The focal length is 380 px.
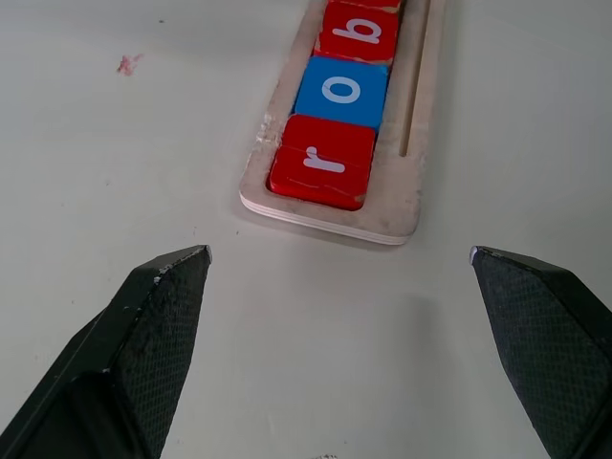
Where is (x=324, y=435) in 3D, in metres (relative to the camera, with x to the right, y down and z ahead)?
(0.005, 0.057, 0.104)

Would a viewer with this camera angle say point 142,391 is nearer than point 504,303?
Yes

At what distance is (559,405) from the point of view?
0.067m

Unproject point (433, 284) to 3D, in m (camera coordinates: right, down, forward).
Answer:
(0.042, 0.018, 0.124)

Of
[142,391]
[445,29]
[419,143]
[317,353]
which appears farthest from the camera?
[445,29]

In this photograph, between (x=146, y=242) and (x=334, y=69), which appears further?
(x=334, y=69)

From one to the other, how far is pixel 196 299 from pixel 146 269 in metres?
0.019

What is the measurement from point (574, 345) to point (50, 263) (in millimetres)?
141

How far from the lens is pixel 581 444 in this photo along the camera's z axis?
0.203 feet

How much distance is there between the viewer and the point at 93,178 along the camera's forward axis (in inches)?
5.29

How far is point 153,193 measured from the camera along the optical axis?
0.133m

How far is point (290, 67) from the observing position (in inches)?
5.89

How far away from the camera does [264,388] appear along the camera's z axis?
10.7cm

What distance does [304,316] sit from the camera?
4.62 inches

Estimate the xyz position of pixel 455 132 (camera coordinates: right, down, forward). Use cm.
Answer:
(5.9, -3.9, 14.8)

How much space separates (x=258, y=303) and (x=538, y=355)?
7.5 cm

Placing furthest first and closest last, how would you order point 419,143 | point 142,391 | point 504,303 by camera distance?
1. point 419,143
2. point 504,303
3. point 142,391

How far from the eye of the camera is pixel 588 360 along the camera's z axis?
61 millimetres

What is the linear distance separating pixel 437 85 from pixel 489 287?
0.099 metres

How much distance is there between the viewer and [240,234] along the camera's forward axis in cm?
12.7

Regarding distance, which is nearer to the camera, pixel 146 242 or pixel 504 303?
pixel 504 303

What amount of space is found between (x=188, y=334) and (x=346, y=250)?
0.060m

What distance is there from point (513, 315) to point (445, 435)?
0.150 ft
